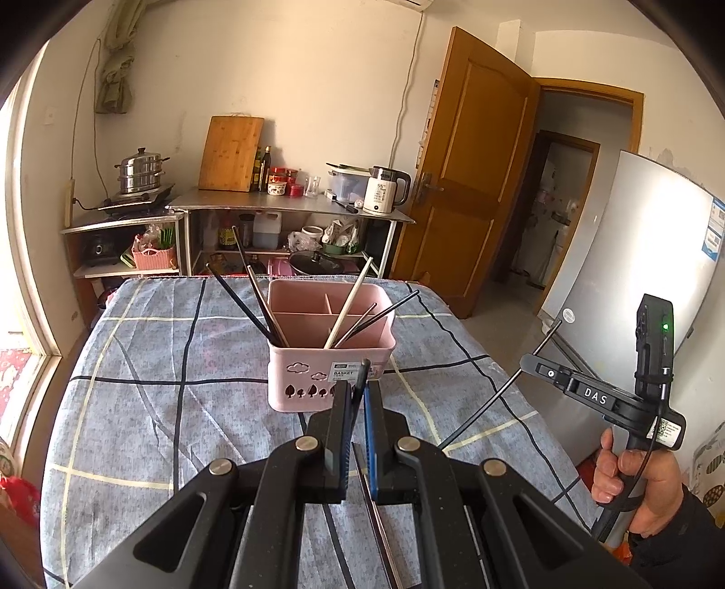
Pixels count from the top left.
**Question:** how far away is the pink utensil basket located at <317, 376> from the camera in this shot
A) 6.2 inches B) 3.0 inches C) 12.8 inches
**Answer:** C)

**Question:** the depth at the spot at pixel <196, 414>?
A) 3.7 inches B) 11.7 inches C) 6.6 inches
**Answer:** B)

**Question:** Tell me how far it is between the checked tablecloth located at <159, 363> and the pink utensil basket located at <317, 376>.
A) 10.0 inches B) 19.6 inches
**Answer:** A)

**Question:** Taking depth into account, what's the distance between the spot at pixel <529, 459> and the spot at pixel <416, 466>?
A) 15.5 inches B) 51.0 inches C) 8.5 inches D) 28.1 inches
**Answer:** A)

